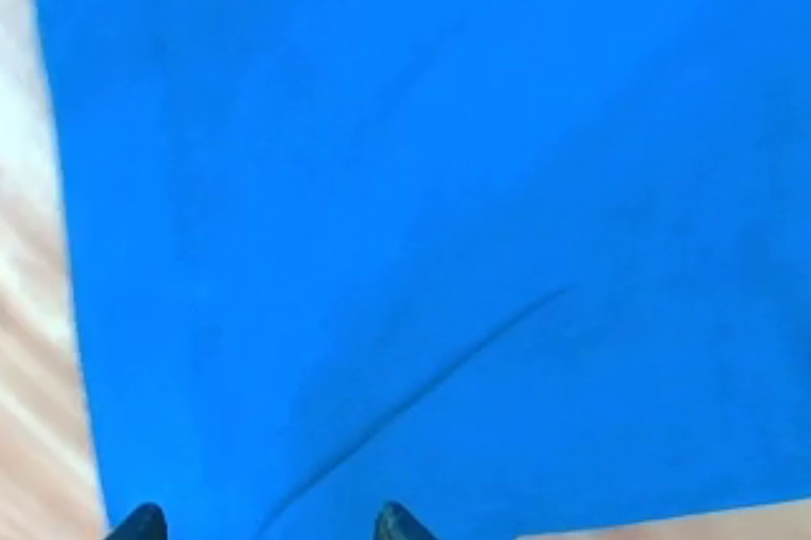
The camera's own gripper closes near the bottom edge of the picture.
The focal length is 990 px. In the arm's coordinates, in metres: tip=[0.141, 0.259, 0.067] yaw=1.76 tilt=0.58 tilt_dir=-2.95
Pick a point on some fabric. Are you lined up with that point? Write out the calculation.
Fabric: at (579, 160)
Where the gripper would land: (274, 429)
Offset right in the image ~ 0.057 m
Offset up in the image ~ 0.052 m
Image right, in the arm's axes = (cos(yaw), sin(yaw)) = (cos(1.76), sin(1.76)) = (-0.188, 0.982)
Image up, in the arm's axes = (-sin(yaw), cos(yaw)) = (-0.982, -0.188)
Move = offset right * image right + offset up * image up = 0.057 * (-0.188, 0.982) + 0.052 * (-0.982, -0.188) = (-0.062, 0.046) m
Goal = tip + move = (0.141, 0.259) + (-0.062, 0.046) = (0.079, 0.305) m
Length of the move = sqrt((-0.062)**2 + 0.046**2) = 0.077 m
Lined up (within 0.02 m)? 0.077 >= 0.02, so no
